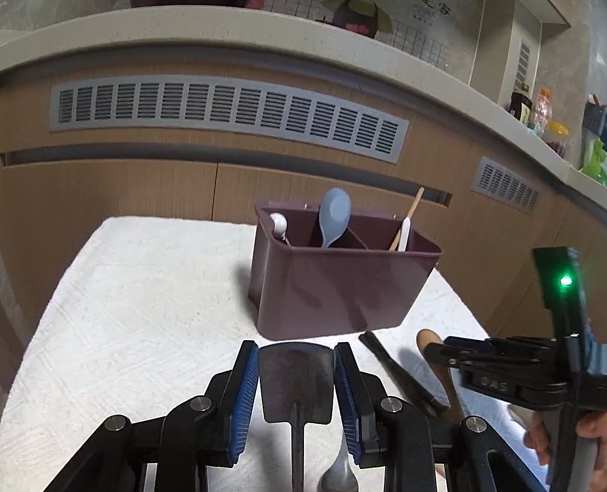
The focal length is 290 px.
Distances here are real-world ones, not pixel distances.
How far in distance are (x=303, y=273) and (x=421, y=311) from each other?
0.216m

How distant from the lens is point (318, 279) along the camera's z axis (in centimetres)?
23.8

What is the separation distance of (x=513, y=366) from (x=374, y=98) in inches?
16.17

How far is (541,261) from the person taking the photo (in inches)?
5.32

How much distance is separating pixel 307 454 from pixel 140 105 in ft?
1.531

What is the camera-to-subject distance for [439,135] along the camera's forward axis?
1.494 feet

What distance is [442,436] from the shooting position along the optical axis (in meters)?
0.061

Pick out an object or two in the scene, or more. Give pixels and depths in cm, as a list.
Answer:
- small dark metal shovel-spoon [296,389]: 10.8 cm
- maroon utensil holder [340,283]: 24.9 cm
- white cloth [129,331]: 22.4 cm

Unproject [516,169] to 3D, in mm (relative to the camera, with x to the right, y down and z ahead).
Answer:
(490, -191, 519)

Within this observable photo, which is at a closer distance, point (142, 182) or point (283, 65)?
point (283, 65)

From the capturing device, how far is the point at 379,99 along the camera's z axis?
40.9cm

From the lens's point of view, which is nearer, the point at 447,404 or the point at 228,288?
the point at 447,404

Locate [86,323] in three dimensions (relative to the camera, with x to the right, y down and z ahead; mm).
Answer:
(-207, 69, 212)

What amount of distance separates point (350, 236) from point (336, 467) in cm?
21.4

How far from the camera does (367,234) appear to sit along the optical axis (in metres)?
0.327

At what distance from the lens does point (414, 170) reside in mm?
483

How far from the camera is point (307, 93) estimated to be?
0.387 meters

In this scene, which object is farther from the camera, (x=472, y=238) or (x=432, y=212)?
(x=472, y=238)
